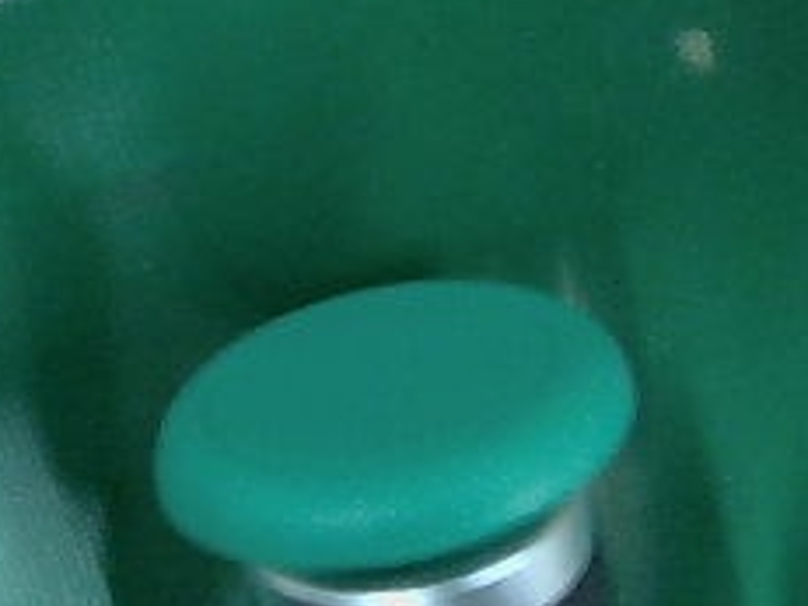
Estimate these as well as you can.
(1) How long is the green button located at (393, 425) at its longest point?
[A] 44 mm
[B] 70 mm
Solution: A
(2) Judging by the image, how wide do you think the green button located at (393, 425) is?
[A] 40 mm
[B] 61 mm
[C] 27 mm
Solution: C
